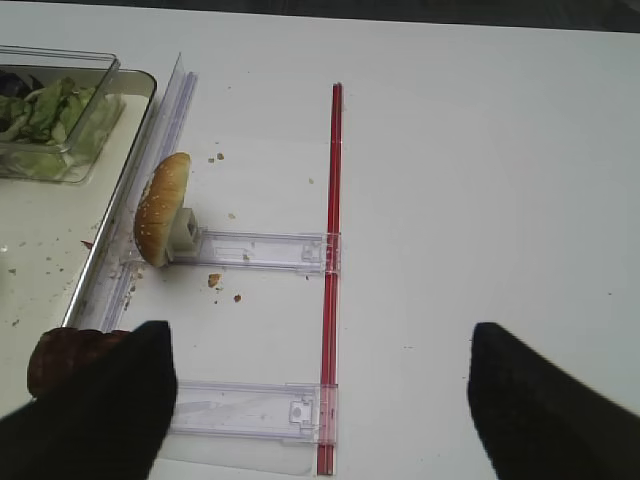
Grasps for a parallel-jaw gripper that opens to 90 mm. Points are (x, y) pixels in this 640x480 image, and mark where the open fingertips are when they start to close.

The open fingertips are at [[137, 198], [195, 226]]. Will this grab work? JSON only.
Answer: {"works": true}

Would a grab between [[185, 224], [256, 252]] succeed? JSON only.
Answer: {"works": false, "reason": "finger_hits_object"}

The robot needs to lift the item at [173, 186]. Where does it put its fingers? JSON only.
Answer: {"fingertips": [[134, 203], [202, 219]]}

